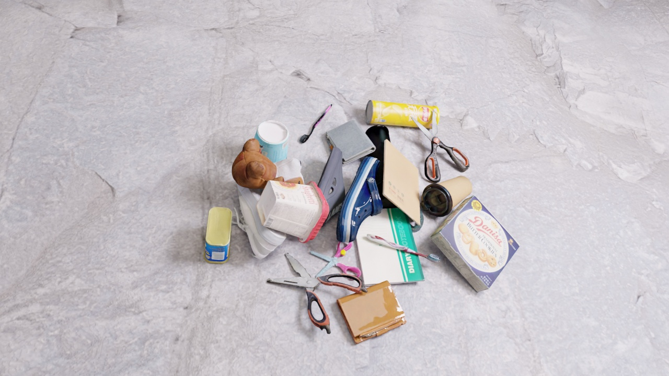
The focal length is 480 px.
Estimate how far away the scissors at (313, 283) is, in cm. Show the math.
Edges: (267, 279), (330, 333)
Actual span across the view ≈ 18.4 cm
Span in pixels = √((330 - 267)² + (333 - 279)²) = 83 px
Depth = focal length · actual span / span in pixels = 480 · 18.4 / 83 = 106.4 cm
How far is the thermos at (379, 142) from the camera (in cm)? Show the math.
Edges: (376, 125), (386, 208)
Actual span across the view ≈ 22.7 cm
Span in pixels = √((386 - 376)² + (208 - 125)²) = 84 px
Depth = focal length · actual span / span in pixels = 480 · 22.7 / 84 = 129.7 cm
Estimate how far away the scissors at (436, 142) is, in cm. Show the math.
Edges: (414, 117), (432, 182)
Actual span across the view ≈ 19.3 cm
Span in pixels = √((432 - 414)² + (182 - 117)²) = 67 px
Depth = focal length · actual span / span in pixels = 480 · 19.3 / 67 = 138.3 cm
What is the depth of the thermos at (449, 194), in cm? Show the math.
Edges: (420, 204), (472, 190)
Actual span across the view ≈ 14.3 cm
Span in pixels = √((472 - 420)² + (204 - 190)²) = 54 px
Depth = focal length · actual span / span in pixels = 480 · 14.3 / 54 = 127.1 cm
